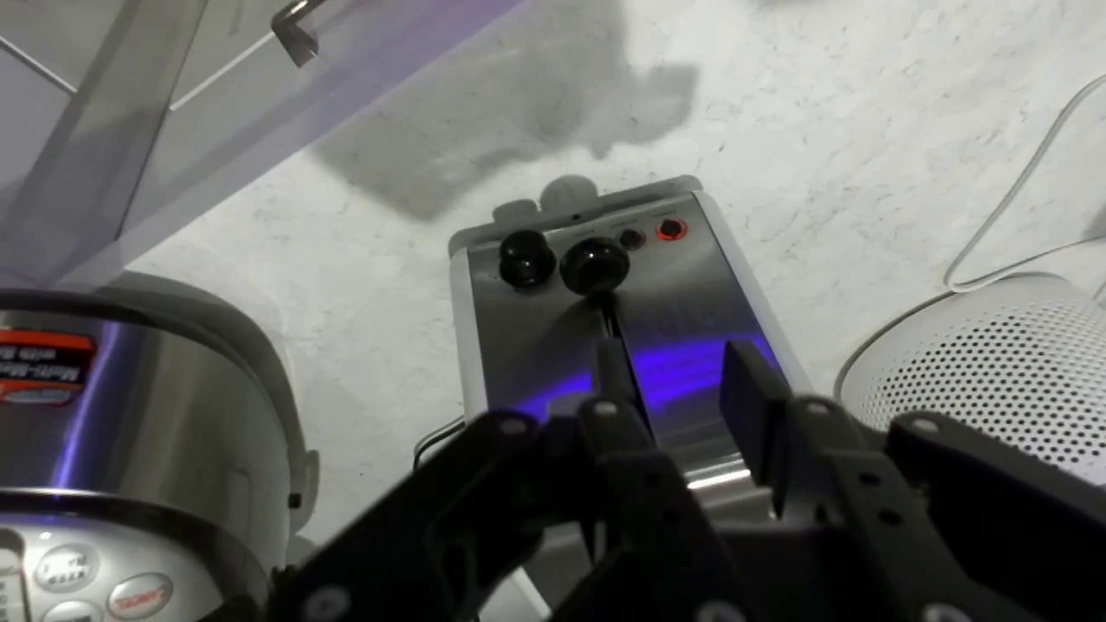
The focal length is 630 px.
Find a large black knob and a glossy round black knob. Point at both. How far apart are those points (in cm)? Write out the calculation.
Large black knob: pixel (528, 260), depth ~ 31.6 cm
Glossy round black knob: pixel (597, 260), depth ~ 29.3 cm
Gap in the image plane ~ 3.3 cm
Depth gap = 31.6 - 29.3 = 2.3 cm
Straight-line distance = sqrt(gap in the image plane**2 + depth gap**2) = sqrt(3.3**2 + 2.3**2) = 4.0 cm
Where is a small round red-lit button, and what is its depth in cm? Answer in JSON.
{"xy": [670, 230], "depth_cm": 33.8}
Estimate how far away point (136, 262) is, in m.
0.341
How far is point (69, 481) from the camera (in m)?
0.269
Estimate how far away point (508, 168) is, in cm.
34.4
